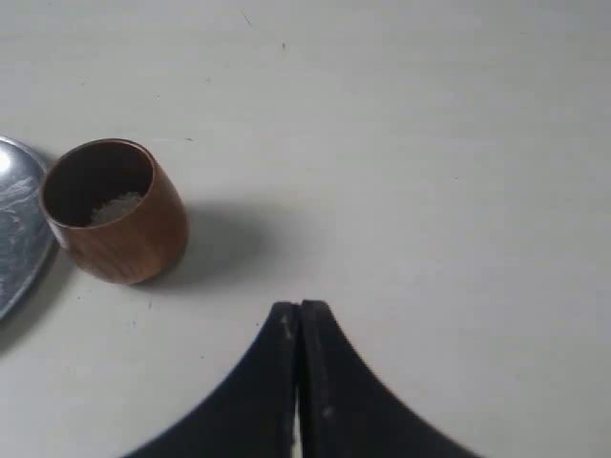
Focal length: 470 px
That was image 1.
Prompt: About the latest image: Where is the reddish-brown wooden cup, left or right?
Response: left

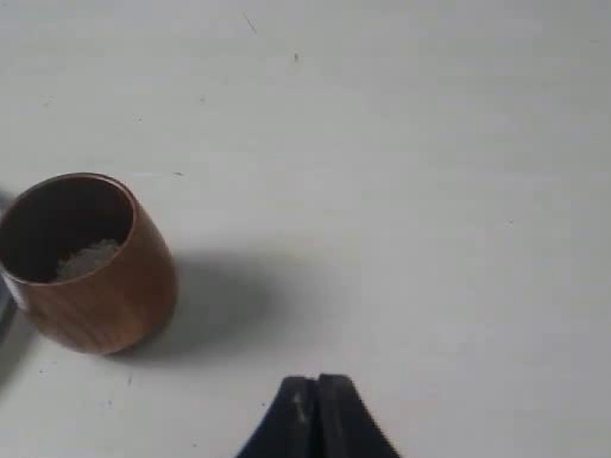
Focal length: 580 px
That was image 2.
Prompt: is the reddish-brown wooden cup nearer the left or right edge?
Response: left

